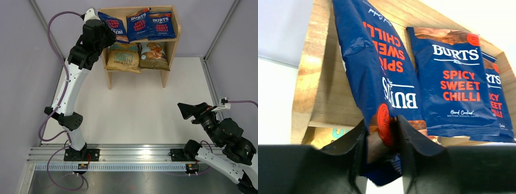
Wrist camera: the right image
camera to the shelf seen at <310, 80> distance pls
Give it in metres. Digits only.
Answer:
0.114
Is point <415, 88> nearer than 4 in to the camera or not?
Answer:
no
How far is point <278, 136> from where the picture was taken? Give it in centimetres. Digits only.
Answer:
47.9
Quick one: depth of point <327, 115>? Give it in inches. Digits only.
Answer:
6.1
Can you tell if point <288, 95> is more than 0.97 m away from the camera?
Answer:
no
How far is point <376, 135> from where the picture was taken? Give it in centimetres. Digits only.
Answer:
10.9
